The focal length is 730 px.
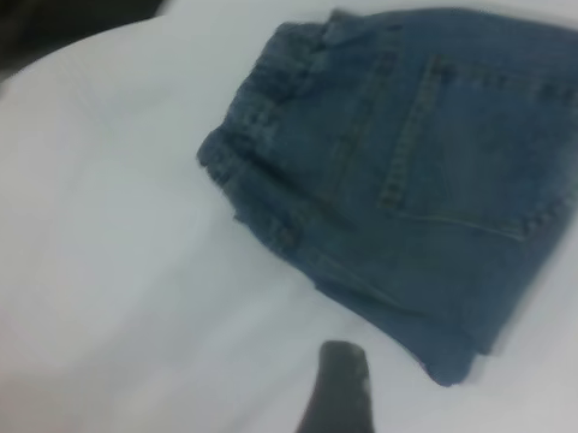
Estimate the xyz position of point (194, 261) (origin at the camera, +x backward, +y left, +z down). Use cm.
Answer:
(-64.0, 8.3, 4.0)

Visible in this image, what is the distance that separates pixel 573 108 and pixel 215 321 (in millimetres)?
326

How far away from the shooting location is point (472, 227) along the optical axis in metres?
0.51

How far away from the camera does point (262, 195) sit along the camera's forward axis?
23.04 inches

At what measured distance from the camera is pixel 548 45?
54.1cm

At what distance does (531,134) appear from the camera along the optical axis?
51.9 centimetres

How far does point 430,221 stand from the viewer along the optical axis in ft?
1.72

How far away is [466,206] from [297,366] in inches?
7.25

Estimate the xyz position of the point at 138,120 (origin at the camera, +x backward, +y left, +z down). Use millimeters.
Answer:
(-697, 144, -92)

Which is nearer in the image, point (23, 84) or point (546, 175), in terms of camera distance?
point (546, 175)

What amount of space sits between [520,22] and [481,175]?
127 millimetres

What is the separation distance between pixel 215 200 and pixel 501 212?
251 mm

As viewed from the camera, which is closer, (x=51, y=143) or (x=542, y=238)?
(x=542, y=238)

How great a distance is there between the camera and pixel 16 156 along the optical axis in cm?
75.1

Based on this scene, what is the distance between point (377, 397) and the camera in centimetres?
55.2

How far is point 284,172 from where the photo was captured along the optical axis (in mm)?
584

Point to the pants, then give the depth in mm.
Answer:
(444, 177), 534 mm
